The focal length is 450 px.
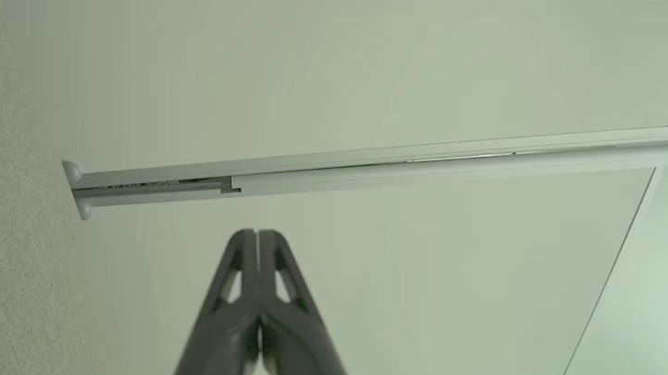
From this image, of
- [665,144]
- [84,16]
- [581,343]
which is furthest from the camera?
[581,343]

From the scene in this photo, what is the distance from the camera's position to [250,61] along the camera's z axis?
1.976ft

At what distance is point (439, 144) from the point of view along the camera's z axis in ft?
2.229

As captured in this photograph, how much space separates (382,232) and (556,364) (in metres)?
0.499

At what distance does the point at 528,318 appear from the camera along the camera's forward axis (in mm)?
885

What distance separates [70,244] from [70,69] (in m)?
0.347

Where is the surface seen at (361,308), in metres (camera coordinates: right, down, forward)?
(0.046, 0.220, 0.838)

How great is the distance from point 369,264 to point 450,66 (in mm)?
347

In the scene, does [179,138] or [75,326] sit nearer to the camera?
[75,326]

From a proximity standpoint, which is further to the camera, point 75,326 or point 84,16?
point 84,16

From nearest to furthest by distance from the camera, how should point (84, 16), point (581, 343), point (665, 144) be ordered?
point (84, 16) < point (665, 144) < point (581, 343)

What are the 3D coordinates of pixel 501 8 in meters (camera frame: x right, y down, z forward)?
(0.210, -0.228, 0.604)

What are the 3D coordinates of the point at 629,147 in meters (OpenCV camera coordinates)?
(0.420, -0.058, 0.709)

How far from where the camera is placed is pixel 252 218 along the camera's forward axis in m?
0.734

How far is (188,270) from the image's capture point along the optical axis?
2.556 feet

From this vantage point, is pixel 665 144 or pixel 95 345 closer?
pixel 95 345

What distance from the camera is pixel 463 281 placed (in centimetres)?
81.9

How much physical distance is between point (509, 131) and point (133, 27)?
54.2cm

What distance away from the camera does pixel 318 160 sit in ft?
2.178

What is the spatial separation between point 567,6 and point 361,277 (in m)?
0.497

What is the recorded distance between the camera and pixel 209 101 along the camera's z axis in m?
0.623

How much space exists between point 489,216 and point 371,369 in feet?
1.298

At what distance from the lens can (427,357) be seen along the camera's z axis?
2.990 feet
